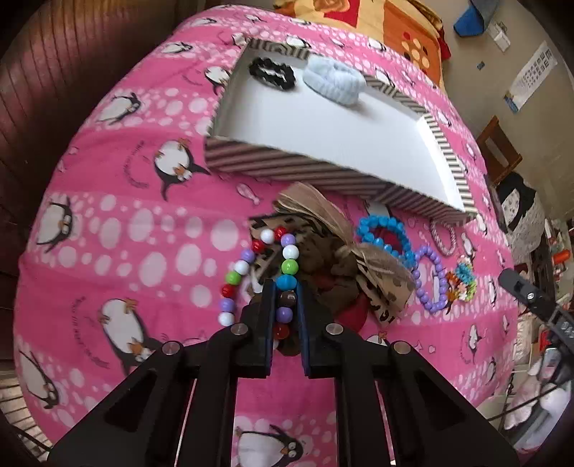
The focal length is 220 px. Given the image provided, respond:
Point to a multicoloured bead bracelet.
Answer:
(236,268)

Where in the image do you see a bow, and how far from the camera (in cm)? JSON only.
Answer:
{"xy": [323, 247], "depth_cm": 13.5}

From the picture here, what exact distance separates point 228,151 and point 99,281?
128mm

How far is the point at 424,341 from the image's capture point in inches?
6.60

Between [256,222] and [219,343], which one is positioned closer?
[219,343]

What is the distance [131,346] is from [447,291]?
299 millimetres

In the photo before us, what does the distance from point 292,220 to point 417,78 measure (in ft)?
1.884

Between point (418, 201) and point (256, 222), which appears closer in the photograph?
point (256, 222)

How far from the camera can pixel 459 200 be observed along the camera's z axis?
0.242 m

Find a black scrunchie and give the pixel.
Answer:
[272, 73]

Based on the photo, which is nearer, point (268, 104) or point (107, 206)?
point (107, 206)

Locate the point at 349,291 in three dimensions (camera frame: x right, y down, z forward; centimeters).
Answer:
(4.3, 3.7, 13.7)

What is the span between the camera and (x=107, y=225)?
4.78 inches

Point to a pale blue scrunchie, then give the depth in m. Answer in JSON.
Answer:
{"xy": [335, 84], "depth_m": 0.224}

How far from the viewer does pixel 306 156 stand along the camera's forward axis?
144 mm

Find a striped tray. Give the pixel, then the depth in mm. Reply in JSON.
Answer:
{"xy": [287, 165], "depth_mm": 154}

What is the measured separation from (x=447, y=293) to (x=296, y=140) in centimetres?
23.6

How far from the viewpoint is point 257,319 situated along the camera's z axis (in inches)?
3.41

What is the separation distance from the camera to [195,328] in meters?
0.122

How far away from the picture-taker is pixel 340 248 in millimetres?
138

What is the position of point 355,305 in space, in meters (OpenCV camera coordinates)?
(0.050, 0.049, 0.143)

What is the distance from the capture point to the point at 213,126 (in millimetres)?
144
